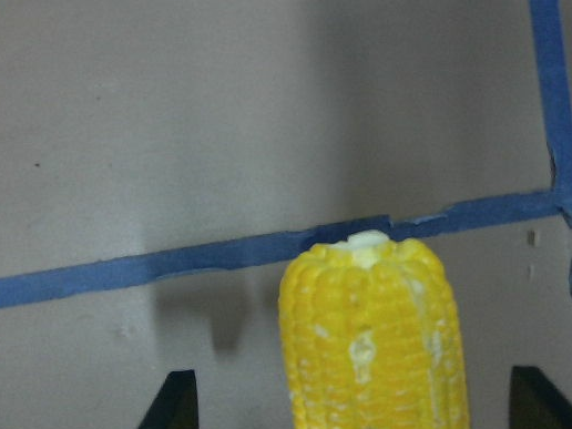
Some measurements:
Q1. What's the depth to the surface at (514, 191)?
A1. 6.8 in

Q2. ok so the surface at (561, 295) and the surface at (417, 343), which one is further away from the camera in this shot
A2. the surface at (561, 295)

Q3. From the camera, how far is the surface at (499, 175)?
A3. 6.8 in

